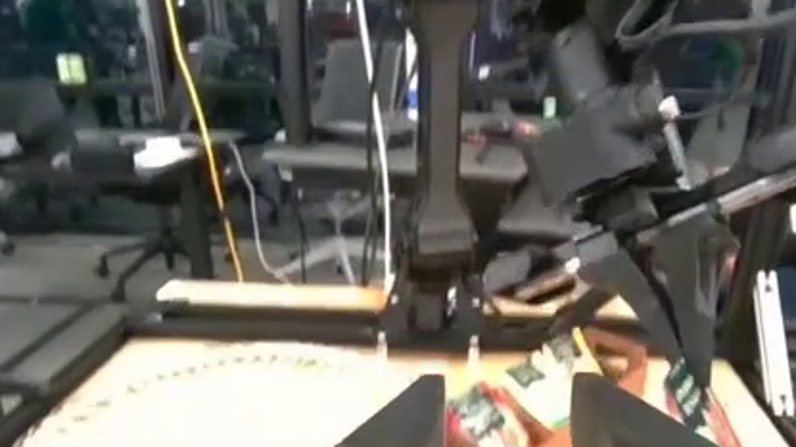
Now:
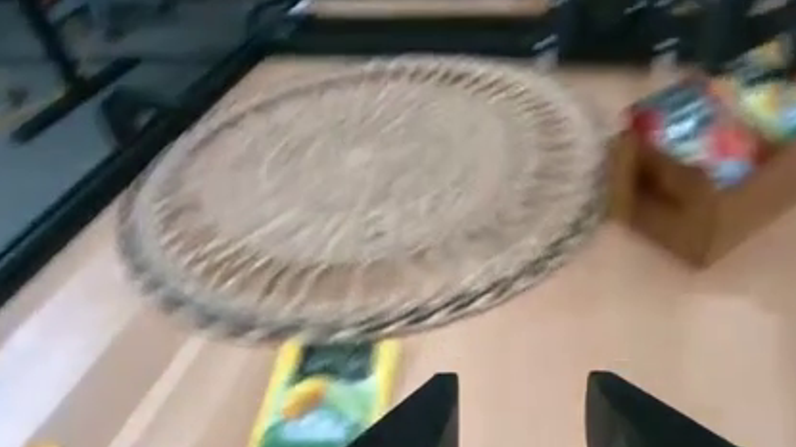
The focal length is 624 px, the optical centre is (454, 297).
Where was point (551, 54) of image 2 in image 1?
[384, 347]
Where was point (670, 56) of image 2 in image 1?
[473, 352]
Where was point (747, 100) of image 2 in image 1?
[524, 396]
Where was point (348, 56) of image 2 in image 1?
[211, 341]
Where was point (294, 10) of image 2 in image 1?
[161, 294]
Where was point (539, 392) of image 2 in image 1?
out of view
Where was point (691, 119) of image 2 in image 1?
[484, 414]
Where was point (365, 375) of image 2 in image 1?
out of view
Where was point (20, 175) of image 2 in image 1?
out of view
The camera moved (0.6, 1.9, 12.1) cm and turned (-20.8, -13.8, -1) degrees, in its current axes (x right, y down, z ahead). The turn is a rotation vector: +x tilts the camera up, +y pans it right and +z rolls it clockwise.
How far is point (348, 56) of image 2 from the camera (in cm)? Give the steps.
Same point in image 1: (211, 341)
Lens distortion: small
With the camera's turn undone = (211, 341) rotated by (20.8, 13.8, 1) degrees = (368, 109)
Parallax in y = 109 - 56 = 53 px
Pixels from centre = 109 - 297 = -188 px
Depth = (focal length * move down - pixels from centre * move ahead) / parallax = (624 * 1.9 - (-188) * 12.1) / 53 = (1185.6 - (-2274.8)) / 53 = 3460.4 / 53 = 65.3 cm
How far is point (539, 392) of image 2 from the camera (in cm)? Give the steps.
Same point in image 1: out of view, so can't triangulate
Estimated depth ≈ 31.6 cm
